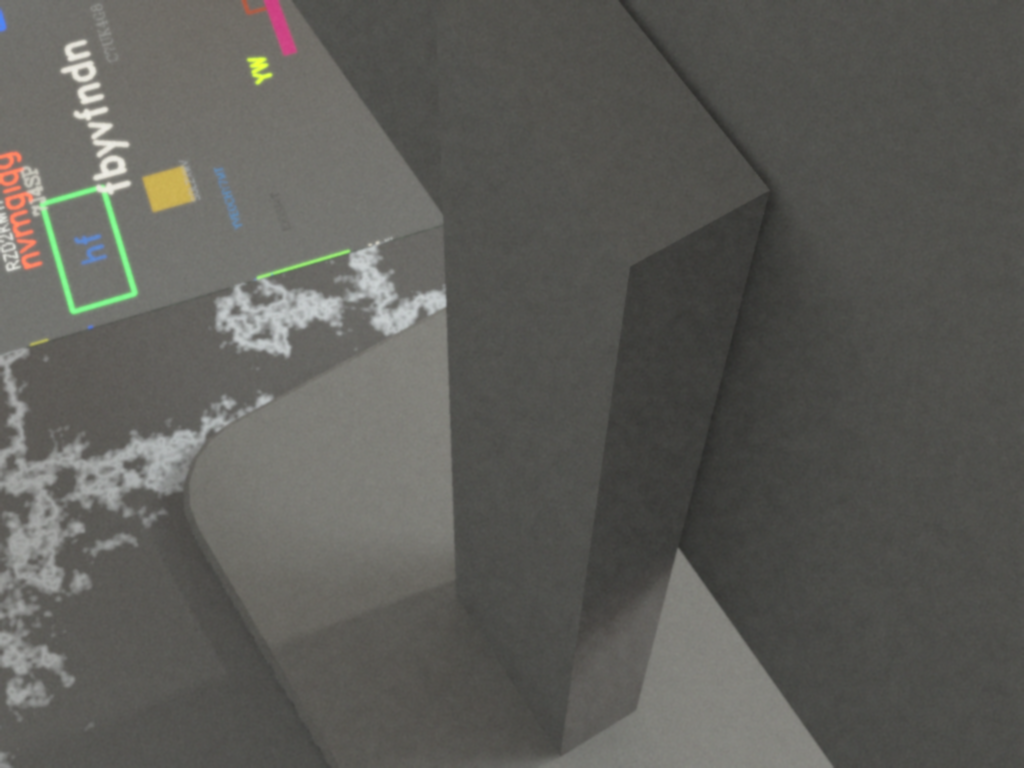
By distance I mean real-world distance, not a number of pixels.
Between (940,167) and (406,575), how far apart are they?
12.79 inches

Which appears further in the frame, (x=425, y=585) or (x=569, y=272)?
(x=425, y=585)

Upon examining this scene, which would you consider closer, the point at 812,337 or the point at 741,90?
the point at 741,90

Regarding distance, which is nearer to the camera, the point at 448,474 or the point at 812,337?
the point at 812,337

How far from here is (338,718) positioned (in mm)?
522

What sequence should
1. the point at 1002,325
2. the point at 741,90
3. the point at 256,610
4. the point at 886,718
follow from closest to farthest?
the point at 1002,325, the point at 741,90, the point at 886,718, the point at 256,610

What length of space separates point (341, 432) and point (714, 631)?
124 millimetres

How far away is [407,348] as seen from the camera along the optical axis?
0.573m

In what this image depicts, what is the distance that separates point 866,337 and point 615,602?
0.503 ft

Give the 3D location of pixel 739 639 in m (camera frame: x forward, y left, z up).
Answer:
(0.534, -0.064, -0.072)

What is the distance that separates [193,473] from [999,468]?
1.089 feet

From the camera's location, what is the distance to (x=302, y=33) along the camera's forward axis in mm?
1515

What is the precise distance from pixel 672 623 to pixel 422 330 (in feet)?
0.388

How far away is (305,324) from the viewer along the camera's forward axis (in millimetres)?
587

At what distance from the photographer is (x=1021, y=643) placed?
0.286 meters

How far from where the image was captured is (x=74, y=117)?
1.476 meters

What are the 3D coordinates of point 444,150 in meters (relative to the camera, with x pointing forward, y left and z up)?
(0.331, 0.012, 0.041)

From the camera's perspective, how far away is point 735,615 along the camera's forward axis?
0.406 m

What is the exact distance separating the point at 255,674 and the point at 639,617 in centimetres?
14.2

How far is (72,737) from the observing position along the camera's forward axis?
529 mm

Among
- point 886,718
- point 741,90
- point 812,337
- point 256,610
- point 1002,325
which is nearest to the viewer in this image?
point 1002,325

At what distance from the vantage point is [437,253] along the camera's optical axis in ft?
1.966

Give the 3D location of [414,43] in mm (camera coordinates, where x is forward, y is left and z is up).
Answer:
(408, 21, 73)
